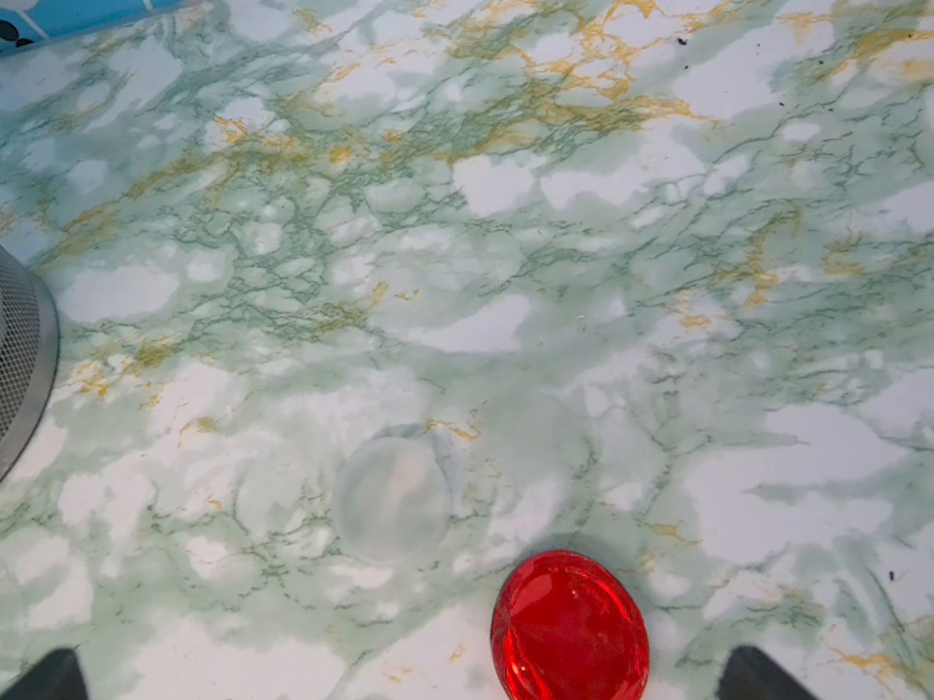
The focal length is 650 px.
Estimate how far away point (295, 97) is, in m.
0.452
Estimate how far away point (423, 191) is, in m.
0.392
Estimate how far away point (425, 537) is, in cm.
29.9
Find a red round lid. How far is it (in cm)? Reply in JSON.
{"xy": [566, 620], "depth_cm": 26.4}
